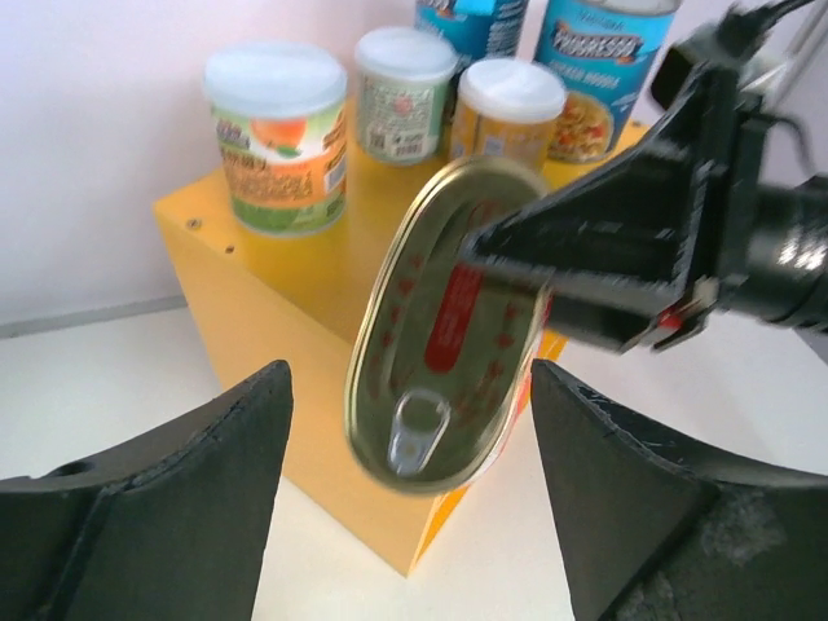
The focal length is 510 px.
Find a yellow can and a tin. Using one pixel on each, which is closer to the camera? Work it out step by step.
Yellow can: at (510, 97), depth: about 29.8 cm
Tin: at (446, 342), depth: about 20.8 cm
Comparison: 20.8 < 29.8
Closer: tin
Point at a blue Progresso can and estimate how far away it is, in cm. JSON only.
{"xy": [602, 45], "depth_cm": 32.7}
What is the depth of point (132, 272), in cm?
66.4
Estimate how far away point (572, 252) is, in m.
0.192
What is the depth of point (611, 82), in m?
0.342
